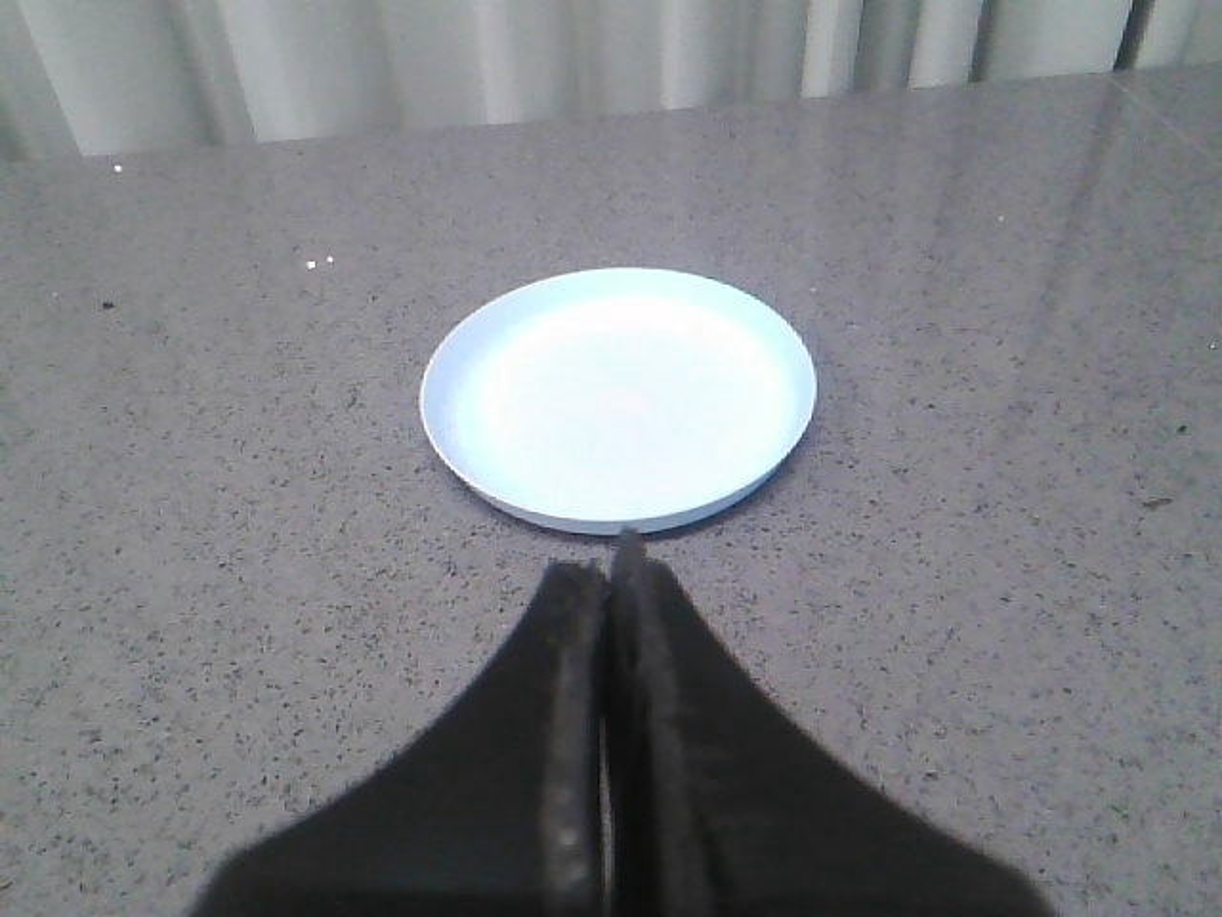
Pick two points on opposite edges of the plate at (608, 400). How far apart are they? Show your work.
Actual size ~ 18.1 cm
Edges: (421, 401), (814, 401)
Size in pixels = 814 - 421 = 393 px
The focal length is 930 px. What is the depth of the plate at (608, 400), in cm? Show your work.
Depth = focal length * actual size / size in pixels = 930 * 18.1 / 393 = 42.8 cm
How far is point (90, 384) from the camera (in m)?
0.49
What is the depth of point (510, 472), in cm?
42.1
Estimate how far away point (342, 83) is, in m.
0.69
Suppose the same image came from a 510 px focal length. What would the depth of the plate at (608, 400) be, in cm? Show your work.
Depth = focal length * actual size / size in pixels = 510 * 18.1 / 393 = 23.5 cm
